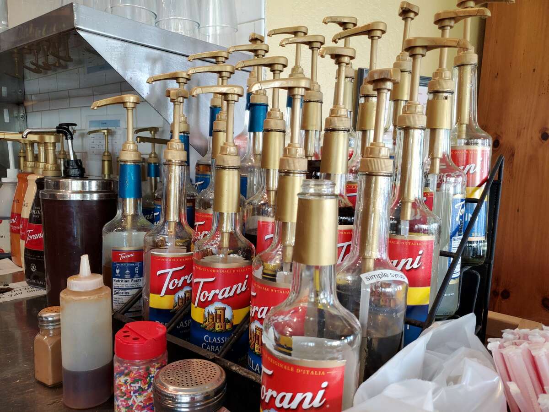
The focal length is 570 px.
- how far is the clear glass bottle located at 223,255 from the spice shaker located at 48,347 in real life
- ~25.8 cm.
- Please, the length of the torani syrup bottle located at 285,226?
- ~33.6 cm.
- Estimate the physical length of the spice shaker located at 48,347 from the picture.
- ~10.4 cm.
- Verify: width of the clear glass bottle located at 223,255 > 3.1 cm? Write 1 for yes and 0 for no.
- 1
- Tell me if the spice shaker located at 48,347 is wider than 2 cm. Write 1 for yes and 0 for no.
- 1
- In terms of depth, which comes first from the camera: the spice shaker located at 48,347 or the torani syrup bottle located at 285,226?
- The torani syrup bottle.
